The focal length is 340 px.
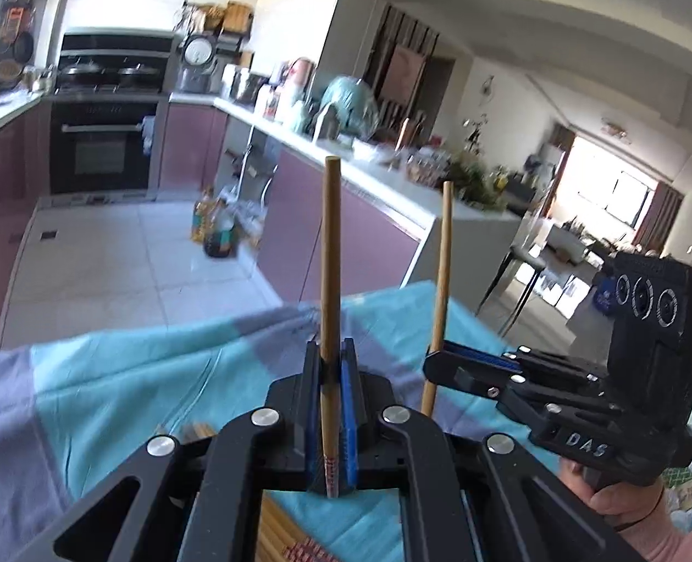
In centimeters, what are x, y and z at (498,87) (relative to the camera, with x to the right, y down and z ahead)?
(235.5, -287.4, 413.6)

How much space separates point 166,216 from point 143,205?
0.244m

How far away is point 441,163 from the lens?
43.49 inches

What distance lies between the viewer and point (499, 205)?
3.665ft

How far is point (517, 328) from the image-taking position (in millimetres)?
2559

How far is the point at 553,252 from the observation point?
13.778 feet

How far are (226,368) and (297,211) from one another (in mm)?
1032

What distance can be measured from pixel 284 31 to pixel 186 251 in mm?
1580

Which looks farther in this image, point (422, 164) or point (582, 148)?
point (582, 148)

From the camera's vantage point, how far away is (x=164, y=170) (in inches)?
79.69

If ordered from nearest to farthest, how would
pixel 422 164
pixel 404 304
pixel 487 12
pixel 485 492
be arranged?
pixel 485 492 < pixel 404 304 < pixel 422 164 < pixel 487 12

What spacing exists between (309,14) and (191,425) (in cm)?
214.8

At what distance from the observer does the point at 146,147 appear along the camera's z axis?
1846 millimetres

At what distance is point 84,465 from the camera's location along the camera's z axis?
0.624 feet

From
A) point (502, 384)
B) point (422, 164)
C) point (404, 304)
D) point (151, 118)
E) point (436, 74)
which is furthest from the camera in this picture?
point (436, 74)

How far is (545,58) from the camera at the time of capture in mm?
2783

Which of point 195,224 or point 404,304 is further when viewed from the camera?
point 195,224

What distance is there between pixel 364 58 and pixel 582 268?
4.167 m

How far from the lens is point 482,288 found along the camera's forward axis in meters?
1.241

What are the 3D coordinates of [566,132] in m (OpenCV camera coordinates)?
(3.910, -2.513, 4.580)

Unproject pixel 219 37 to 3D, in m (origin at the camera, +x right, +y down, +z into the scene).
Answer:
(-0.975, -1.913, 2.020)

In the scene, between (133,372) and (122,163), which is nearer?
(133,372)

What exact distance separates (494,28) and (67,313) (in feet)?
13.944
